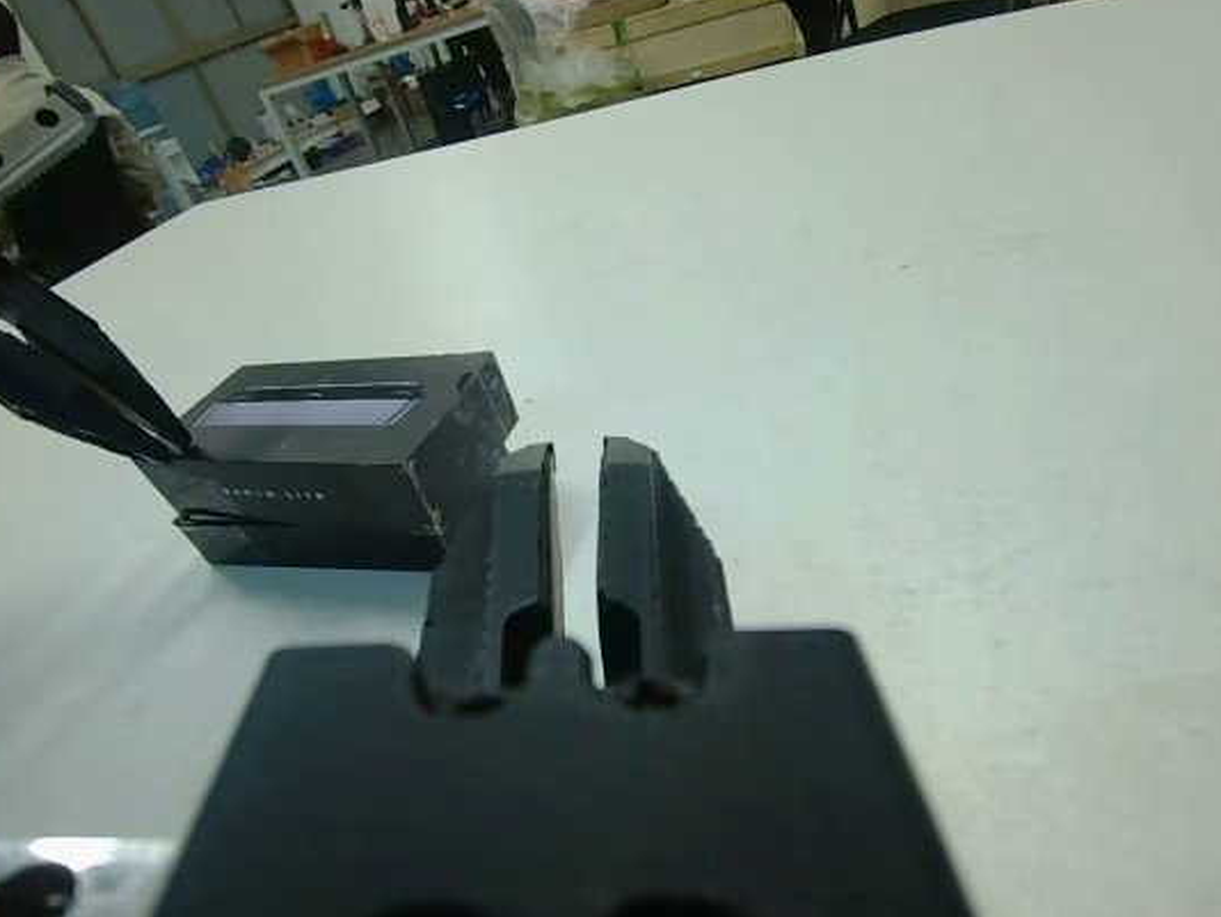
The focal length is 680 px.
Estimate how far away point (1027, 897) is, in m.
0.105
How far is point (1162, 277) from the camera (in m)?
0.214
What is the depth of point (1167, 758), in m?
0.114
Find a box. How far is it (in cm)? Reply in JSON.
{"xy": [339, 460], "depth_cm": 18.6}
